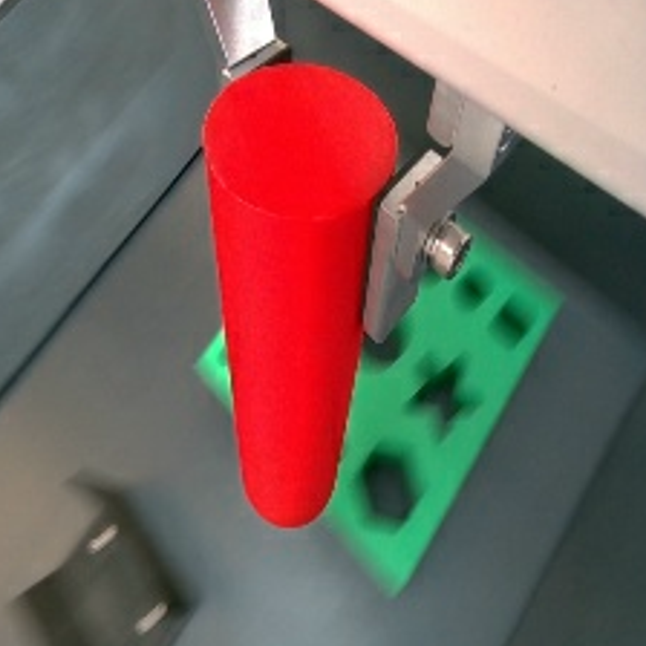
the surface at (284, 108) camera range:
12.3 cm.
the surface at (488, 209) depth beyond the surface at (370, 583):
9.0 cm.
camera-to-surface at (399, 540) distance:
35.5 cm.
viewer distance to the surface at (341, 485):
37.2 cm.
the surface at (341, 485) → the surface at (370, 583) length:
7.9 cm.
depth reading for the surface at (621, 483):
38.1 cm.
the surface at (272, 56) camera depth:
13.8 cm.
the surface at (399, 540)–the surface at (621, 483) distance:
19.1 cm.
